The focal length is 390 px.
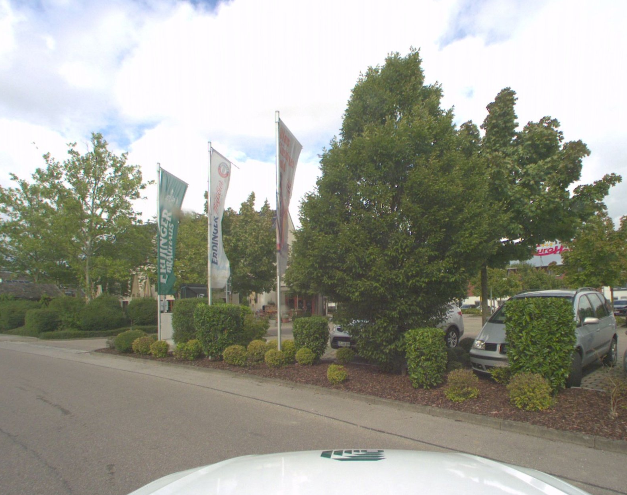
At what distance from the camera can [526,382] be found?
4.66m

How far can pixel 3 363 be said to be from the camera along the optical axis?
13.0m

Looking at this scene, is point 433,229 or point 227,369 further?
point 227,369

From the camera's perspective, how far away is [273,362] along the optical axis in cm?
878

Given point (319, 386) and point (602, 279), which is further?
point (602, 279)

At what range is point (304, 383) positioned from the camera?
721 centimetres

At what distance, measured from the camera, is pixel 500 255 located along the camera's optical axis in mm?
10363

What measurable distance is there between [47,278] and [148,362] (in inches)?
1480

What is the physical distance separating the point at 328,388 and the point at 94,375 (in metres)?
6.77

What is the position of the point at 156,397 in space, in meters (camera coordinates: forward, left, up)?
(6.98, 2.82, -2.71)

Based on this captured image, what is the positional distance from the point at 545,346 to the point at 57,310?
24640mm

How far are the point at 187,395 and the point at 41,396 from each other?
2775mm

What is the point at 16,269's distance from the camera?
127 ft

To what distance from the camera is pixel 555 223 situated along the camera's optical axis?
29.2 ft

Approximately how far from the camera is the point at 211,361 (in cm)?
1032

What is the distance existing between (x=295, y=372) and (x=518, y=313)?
15.2 ft

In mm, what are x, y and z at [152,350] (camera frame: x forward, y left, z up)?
(11894, 4831, -3137)

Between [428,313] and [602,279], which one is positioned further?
[602,279]

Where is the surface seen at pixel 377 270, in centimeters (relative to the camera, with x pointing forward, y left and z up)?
(601, -104, -36)

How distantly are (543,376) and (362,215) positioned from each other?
11.9ft

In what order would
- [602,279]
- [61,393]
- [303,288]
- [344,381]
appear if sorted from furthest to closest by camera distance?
1. [303,288]
2. [602,279]
3. [61,393]
4. [344,381]

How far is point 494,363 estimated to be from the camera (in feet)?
20.5

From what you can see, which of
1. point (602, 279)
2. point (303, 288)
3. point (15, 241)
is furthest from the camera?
point (15, 241)
